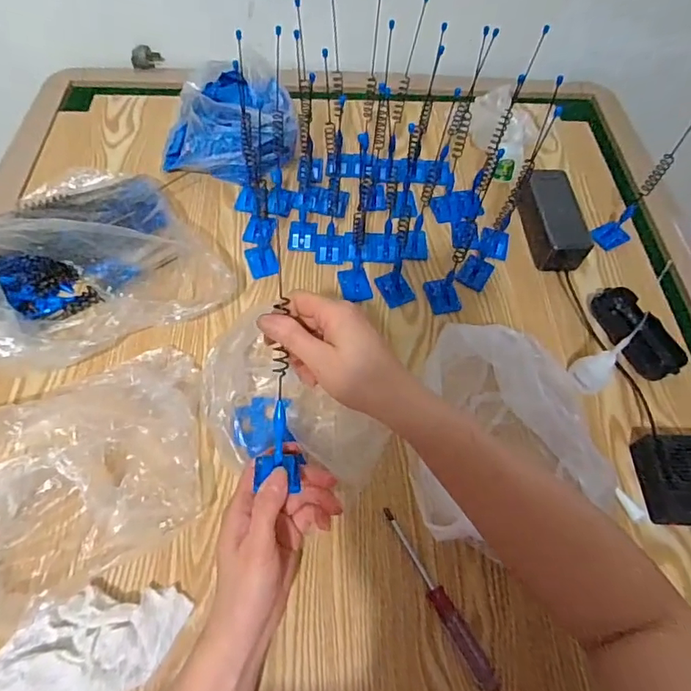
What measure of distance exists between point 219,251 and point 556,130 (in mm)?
526

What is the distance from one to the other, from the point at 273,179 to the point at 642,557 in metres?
0.540

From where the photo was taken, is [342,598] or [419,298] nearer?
[342,598]

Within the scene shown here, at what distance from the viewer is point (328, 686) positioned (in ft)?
1.384

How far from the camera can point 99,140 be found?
2.243ft

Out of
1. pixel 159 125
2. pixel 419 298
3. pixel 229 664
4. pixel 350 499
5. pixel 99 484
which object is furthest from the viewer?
pixel 159 125

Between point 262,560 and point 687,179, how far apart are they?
148.5cm

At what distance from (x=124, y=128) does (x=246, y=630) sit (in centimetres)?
66.1

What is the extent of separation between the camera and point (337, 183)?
0.639 metres

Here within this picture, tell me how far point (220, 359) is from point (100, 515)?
0.160 meters

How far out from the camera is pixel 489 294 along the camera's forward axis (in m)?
0.597

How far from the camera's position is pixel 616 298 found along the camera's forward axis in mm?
581

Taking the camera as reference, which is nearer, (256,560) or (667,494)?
(256,560)

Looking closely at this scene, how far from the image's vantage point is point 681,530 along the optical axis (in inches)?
19.28

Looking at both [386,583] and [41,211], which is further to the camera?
[41,211]

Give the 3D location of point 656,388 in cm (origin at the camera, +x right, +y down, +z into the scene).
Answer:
(33.5, 4.3, 54.5)

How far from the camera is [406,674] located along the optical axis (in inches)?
16.81

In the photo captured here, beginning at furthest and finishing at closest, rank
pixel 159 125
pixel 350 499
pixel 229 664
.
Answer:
pixel 159 125 → pixel 350 499 → pixel 229 664

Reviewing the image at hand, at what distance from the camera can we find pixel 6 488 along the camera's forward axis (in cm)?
44.3

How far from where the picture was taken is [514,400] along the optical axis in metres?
0.497

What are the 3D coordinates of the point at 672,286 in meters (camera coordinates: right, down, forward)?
(0.404, -0.076, 0.613)

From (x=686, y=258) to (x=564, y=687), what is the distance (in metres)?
0.517

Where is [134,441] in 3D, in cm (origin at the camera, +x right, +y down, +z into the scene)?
(-18.4, 8.1, 44.7)
